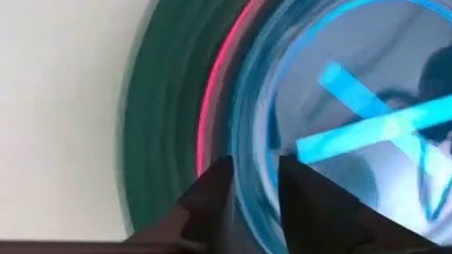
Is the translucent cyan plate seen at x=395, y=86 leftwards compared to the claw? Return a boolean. false
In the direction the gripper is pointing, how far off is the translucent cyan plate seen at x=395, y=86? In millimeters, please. 63
